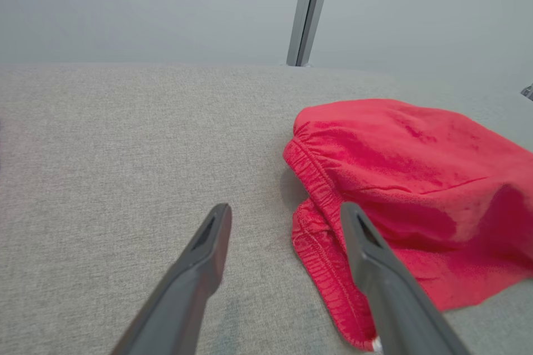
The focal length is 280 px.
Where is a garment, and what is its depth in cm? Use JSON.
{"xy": [427, 168], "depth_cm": 17.6}
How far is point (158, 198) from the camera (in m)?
0.199
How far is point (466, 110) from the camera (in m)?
0.416
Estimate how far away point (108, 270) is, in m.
0.162
